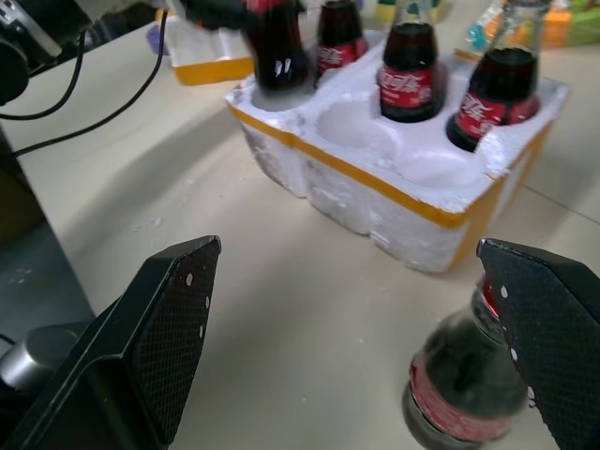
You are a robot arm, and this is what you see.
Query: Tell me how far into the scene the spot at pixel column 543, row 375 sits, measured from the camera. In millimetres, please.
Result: The spot at pixel column 543, row 375 sits about 74 mm away.
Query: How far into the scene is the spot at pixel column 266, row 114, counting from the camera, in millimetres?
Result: 330 mm from the camera.
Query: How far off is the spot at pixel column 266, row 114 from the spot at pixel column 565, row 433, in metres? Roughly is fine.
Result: That's roughly 0.31 m.
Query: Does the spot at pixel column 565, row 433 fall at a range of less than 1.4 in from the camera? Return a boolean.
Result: false
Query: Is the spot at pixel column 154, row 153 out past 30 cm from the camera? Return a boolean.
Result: true
